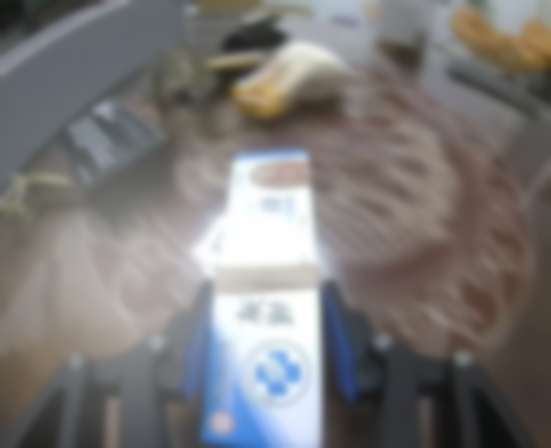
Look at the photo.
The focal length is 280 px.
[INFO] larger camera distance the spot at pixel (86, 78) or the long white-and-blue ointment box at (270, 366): the spot at pixel (86, 78)
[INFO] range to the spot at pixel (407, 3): 25.3 cm
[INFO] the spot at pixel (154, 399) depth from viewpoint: 5.3 cm
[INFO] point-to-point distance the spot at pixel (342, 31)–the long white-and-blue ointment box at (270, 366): 45.9 cm
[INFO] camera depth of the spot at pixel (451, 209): 15.4 cm
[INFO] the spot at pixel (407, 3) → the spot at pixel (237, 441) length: 44.6 cm
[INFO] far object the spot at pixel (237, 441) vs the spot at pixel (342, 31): the spot at pixel (342, 31)
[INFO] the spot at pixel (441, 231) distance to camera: 14.5 cm
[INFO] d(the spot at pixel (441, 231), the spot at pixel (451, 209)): 2.2 cm
